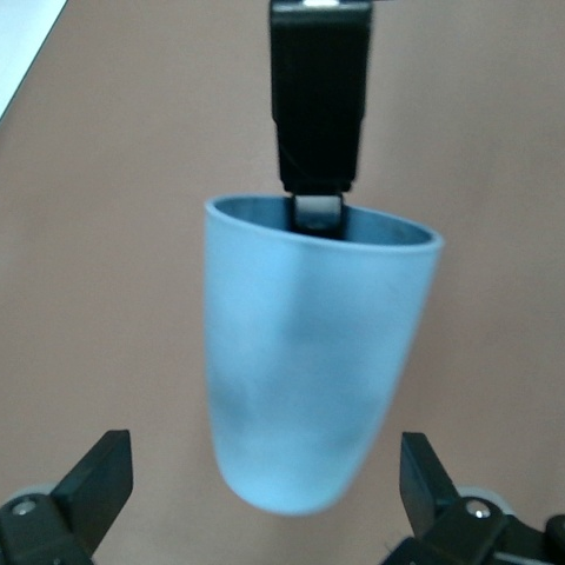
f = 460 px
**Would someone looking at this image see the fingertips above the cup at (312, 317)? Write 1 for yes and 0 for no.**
0

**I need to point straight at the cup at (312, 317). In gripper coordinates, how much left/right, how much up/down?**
right 0.7 in and up 1.8 in

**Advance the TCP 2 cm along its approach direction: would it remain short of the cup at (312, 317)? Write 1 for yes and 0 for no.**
1

